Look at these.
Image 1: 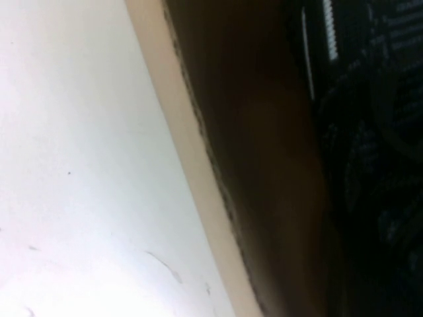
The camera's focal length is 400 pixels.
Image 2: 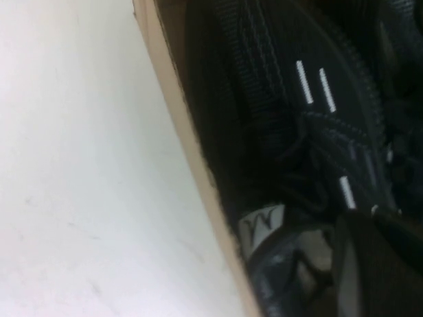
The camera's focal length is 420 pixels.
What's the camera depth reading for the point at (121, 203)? 285 millimeters.
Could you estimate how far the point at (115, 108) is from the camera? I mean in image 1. 205 millimeters.
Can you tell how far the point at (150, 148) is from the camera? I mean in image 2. 291 millimeters.
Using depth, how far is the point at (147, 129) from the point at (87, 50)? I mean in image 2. 73 millimeters.
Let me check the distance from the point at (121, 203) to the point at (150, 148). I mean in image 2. 42 millimeters.
